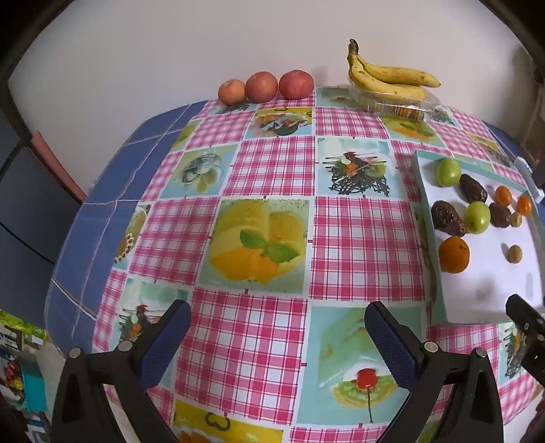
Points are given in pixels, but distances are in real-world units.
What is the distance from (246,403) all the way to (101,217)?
0.422 metres

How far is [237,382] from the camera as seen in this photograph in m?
0.158

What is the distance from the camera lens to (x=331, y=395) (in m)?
0.140

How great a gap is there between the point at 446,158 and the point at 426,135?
107 millimetres

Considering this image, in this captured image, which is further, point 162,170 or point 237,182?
point 162,170

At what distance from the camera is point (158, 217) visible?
0.912 feet

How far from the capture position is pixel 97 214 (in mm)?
326

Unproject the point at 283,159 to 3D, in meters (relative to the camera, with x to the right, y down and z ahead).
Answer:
(0.012, -0.116, 0.289)

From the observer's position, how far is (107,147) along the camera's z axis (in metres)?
0.639

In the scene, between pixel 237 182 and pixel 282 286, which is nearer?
pixel 282 286

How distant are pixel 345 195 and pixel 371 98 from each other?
22.7 cm

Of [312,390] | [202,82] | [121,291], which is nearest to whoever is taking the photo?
[312,390]

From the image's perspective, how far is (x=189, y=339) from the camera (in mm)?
185

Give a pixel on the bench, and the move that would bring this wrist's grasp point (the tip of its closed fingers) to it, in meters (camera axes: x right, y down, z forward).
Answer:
[262,177], offset (-0.019, -0.120, 0.148)

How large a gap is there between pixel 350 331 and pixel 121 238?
34.7 centimetres

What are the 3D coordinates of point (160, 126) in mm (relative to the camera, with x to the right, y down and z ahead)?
(-327, -318, 462)

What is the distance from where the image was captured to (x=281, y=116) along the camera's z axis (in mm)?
348

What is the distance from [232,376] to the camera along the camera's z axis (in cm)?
16.1
